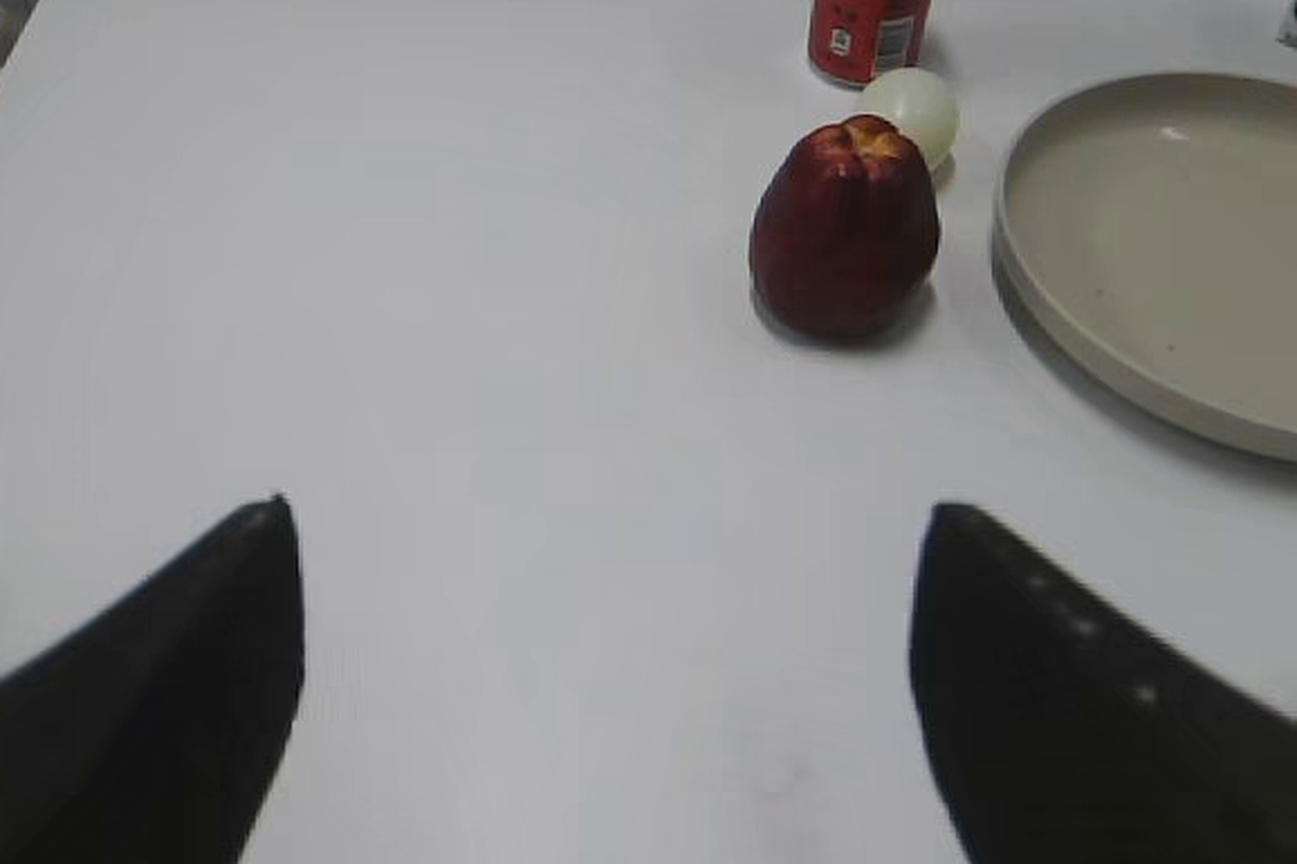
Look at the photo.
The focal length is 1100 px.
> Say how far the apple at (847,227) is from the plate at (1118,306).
Looks like 13.1 centimeters.
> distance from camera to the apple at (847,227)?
Roughly 41.8 centimeters from the viewpoint.
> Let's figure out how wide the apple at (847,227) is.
Around 7.1 centimeters across.
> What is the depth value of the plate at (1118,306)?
45.8 centimeters or so.
